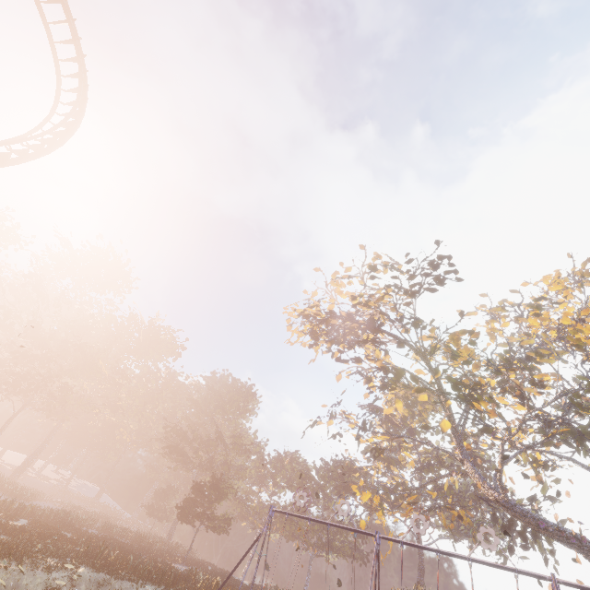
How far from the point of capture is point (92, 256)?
59969 mm

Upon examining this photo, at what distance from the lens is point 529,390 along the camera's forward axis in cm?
2036

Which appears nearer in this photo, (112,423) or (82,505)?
(82,505)

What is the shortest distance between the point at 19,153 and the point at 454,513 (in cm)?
4304

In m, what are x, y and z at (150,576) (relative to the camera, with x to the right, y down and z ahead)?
(-9.32, 18.20, 19.06)

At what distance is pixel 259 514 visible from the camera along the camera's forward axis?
5238 centimetres

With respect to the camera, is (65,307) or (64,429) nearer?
(65,307)

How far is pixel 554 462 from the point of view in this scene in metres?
28.3

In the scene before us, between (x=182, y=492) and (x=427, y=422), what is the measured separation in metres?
55.3

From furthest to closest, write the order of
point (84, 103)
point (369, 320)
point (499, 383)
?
point (499, 383) > point (369, 320) > point (84, 103)

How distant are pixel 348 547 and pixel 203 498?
2171 centimetres

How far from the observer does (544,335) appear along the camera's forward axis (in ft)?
57.5

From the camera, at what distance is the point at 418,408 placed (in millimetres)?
47719

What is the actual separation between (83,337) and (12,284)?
49.0ft

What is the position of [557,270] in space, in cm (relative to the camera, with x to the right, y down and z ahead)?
(3039, -283, 3419)

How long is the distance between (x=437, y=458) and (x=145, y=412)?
5332cm

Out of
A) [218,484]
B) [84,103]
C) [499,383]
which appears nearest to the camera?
[84,103]

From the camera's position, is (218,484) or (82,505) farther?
(82,505)

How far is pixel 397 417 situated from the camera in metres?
49.6

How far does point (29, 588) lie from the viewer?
1199cm

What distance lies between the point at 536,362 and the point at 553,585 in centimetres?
1870

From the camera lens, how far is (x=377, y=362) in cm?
2577

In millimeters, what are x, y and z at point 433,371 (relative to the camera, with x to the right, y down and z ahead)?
(12111, 6719, 25750)
